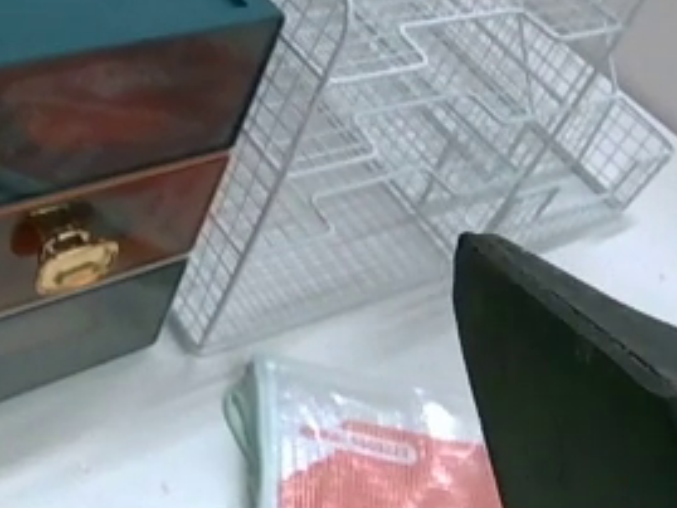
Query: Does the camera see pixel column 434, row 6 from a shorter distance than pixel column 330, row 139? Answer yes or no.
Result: No
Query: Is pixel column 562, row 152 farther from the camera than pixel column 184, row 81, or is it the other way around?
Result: Pixel column 562, row 152
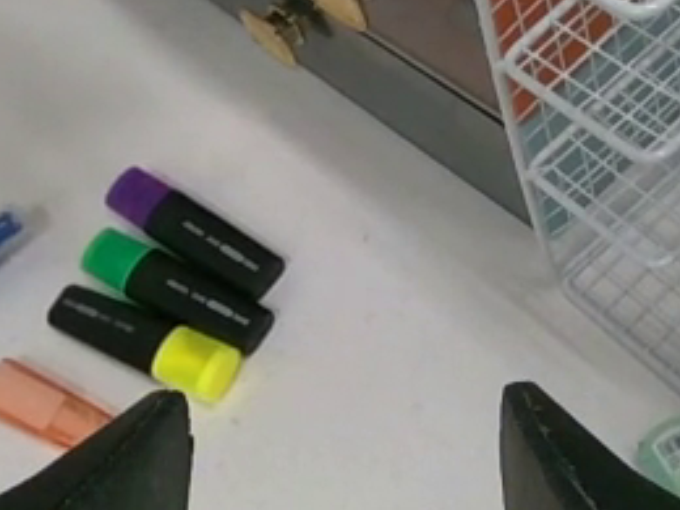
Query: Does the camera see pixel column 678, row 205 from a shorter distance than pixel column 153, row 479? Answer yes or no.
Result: No
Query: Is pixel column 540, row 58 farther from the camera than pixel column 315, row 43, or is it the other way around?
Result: Pixel column 315, row 43
